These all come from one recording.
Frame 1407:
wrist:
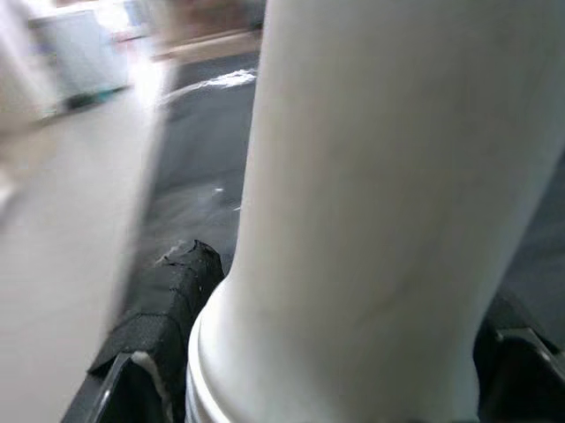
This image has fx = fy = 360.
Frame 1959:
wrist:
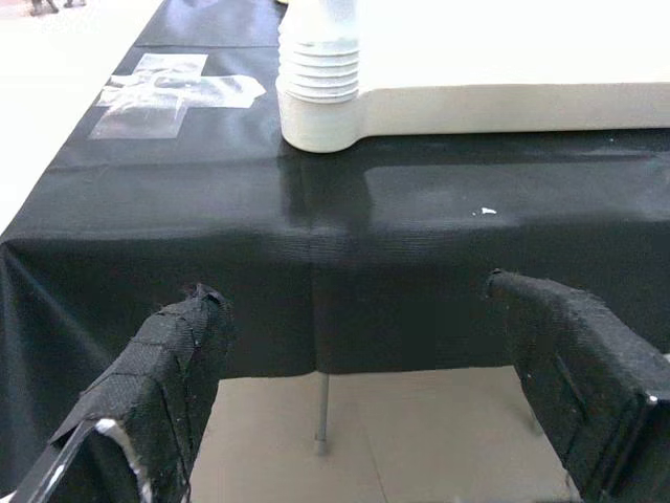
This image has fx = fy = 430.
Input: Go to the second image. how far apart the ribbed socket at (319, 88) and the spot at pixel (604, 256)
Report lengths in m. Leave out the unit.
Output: 0.186
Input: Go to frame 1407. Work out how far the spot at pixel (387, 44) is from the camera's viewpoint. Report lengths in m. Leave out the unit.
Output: 0.049
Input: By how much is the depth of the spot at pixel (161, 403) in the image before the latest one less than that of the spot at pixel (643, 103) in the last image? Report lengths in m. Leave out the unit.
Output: 0.236
